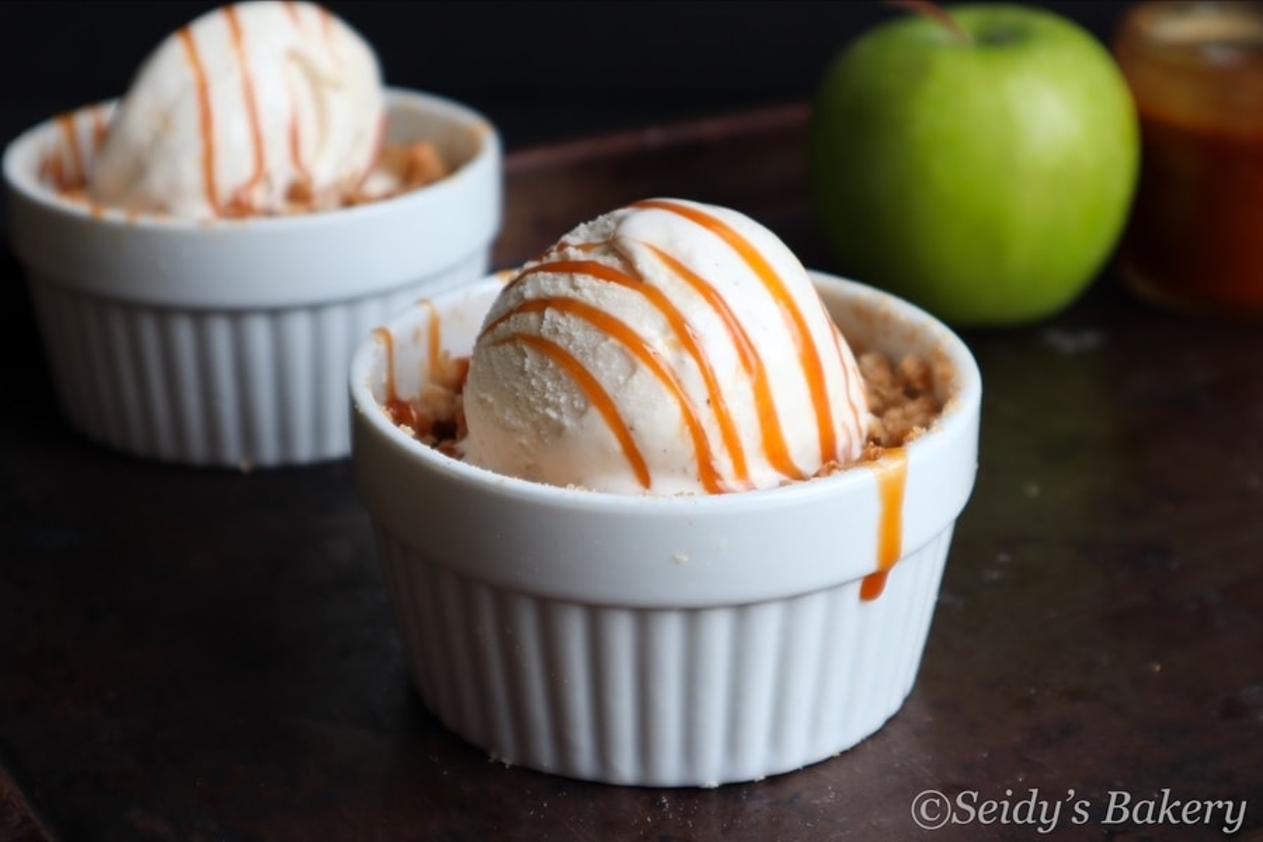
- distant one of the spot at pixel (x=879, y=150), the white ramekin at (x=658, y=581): spot at pixel (x=879, y=150)
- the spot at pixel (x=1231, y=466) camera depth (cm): 49.7
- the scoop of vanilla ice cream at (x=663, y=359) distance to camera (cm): 38.6
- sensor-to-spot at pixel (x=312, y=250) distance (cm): 48.9
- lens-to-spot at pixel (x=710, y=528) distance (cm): 37.4
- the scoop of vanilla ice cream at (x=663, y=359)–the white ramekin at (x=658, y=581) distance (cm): 3.3
